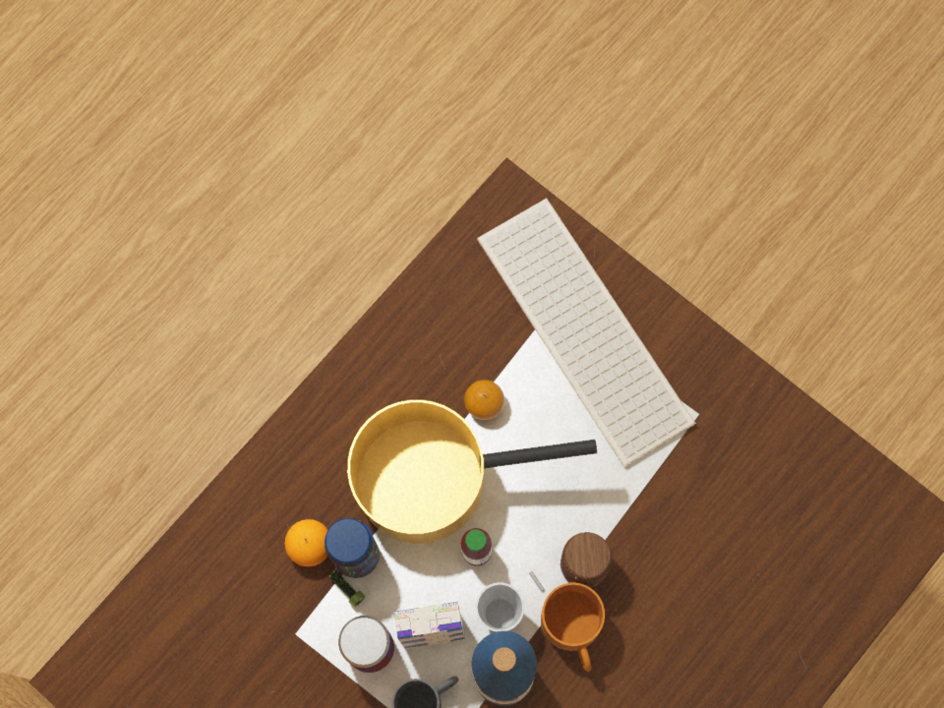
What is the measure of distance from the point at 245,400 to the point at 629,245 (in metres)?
0.902

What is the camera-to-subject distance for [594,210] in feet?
11.486

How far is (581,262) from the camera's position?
251.3 centimetres

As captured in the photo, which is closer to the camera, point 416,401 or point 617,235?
point 416,401

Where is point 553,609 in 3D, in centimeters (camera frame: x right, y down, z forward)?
(12.2, 38.3, 237.9)

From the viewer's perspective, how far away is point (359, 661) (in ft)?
7.412

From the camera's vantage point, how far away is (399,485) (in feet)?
7.983

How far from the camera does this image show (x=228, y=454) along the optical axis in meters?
3.370

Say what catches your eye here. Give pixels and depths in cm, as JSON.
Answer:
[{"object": "bottle", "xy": [503, 668], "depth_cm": 205.5}, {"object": "keyboard", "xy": [586, 332], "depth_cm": 247.9}]

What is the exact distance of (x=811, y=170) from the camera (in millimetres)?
3517

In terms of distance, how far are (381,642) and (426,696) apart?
141 millimetres

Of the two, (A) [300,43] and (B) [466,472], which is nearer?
(B) [466,472]

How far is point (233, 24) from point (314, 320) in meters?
0.739

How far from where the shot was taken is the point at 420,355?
2.494 meters

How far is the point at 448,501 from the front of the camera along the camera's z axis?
95.49 inches

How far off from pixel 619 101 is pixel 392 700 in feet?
5.698

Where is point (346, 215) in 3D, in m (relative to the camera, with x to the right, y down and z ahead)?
(-0.277, -0.306, 3.509)

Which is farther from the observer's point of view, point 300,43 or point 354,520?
point 300,43
